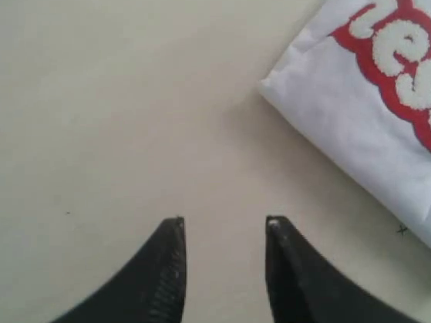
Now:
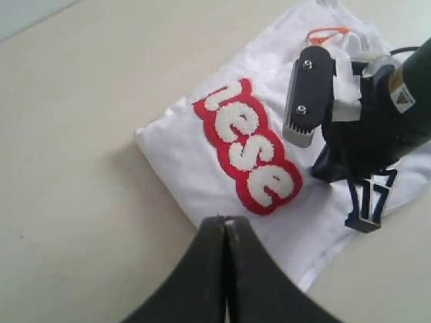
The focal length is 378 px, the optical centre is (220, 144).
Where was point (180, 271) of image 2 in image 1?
on the gripper
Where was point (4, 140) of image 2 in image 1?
[46, 94]
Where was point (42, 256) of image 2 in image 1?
[91, 241]
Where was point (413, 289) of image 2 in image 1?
out of view
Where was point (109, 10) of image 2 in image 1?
out of view
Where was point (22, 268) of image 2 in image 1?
[69, 253]
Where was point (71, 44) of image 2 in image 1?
out of view
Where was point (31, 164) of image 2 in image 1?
[79, 127]
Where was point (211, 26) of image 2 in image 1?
out of view
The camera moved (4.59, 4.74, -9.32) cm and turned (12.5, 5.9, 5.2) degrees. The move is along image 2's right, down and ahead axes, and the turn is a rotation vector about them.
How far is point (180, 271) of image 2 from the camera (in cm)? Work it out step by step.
Match in image 1: it moves with the camera, so can't triangulate
Depth by eye ≈ 8.4 cm
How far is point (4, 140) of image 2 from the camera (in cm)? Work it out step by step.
Match in image 1: (46, 94)
Lens distortion: small
Without the rotation = (46, 94) rotated by (-12.5, -5.9, -5.2) degrees = (-4, 195)
Disparity in y = 195 − 140 = 55 px
Pixels from centre = 195 − 144 = 51 px
Depth = (focal length × move down − pixels from centre × move ahead) ÷ disparity = (378 × 4.74 − 51 × (-9.32)) ÷ 55 = (1791.72 − (-475.32)) ÷ 55 = 2267.04 ÷ 55 = 41.2 cm
